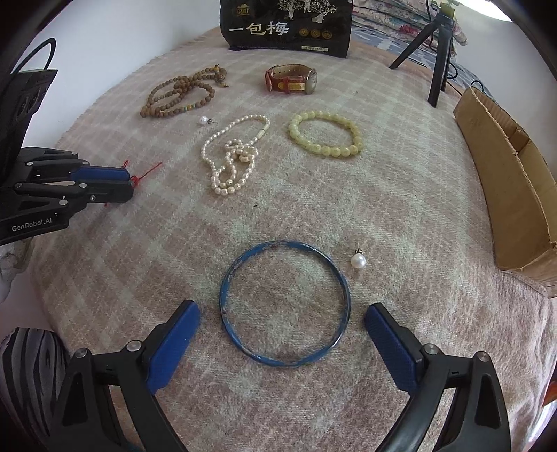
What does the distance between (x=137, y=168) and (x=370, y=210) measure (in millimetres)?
196

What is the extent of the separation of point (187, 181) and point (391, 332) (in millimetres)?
158

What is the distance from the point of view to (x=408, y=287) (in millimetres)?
109

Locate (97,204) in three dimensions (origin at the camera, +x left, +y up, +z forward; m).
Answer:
(0.169, 0.034, 0.143)

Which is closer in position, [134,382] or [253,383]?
[134,382]

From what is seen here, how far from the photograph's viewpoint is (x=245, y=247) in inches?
4.80

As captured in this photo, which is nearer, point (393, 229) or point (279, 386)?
point (279, 386)

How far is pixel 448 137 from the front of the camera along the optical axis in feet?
0.553

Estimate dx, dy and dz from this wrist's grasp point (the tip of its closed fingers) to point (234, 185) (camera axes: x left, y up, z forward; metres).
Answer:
(0.031, 0.073, 0.006)

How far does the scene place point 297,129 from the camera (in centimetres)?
15.6

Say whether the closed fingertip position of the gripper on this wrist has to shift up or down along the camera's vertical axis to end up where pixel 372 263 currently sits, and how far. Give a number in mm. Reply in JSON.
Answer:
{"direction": "up", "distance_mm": 24}

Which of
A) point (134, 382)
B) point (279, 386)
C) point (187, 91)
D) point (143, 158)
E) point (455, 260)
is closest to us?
point (134, 382)

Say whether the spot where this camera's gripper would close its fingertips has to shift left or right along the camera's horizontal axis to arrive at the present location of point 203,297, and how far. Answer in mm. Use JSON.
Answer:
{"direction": "left", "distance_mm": 44}

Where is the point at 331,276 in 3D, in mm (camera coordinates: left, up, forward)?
(-28, -19, 114)

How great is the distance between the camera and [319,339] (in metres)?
0.101

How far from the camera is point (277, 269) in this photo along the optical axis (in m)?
0.117

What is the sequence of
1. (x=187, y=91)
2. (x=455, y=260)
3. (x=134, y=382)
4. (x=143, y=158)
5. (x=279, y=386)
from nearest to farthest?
1. (x=134, y=382)
2. (x=279, y=386)
3. (x=455, y=260)
4. (x=143, y=158)
5. (x=187, y=91)

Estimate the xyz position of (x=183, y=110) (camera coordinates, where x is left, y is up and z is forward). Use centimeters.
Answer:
(10.4, 14.1, 18.1)

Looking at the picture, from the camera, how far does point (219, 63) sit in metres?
0.240

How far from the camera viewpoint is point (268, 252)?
121mm

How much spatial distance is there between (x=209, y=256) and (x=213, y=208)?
33 mm

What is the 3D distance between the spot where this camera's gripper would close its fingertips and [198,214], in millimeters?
77

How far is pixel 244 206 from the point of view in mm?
132

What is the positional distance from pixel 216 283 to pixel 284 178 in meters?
0.081

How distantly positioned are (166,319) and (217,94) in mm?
231

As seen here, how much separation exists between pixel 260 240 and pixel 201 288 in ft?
0.143

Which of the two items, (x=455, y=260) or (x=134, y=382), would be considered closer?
(x=134, y=382)
